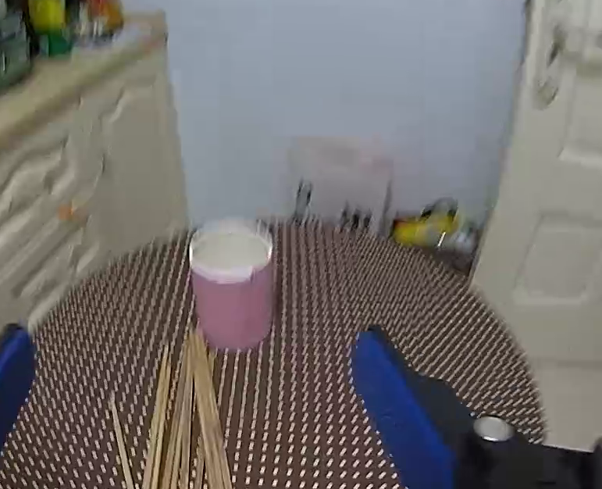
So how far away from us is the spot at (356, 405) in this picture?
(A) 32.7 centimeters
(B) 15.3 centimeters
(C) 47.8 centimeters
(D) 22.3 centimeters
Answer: C
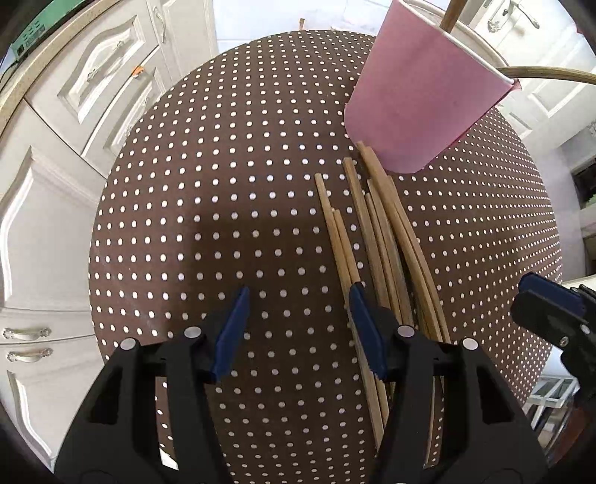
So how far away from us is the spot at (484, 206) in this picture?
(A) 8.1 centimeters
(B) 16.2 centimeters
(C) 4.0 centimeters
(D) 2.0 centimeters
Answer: B
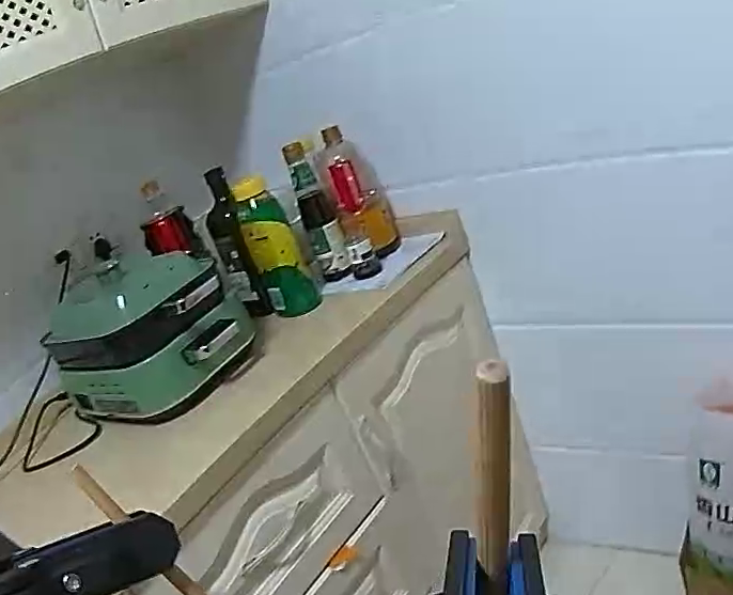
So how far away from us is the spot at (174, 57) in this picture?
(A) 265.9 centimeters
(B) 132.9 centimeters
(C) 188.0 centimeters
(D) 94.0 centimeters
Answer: B
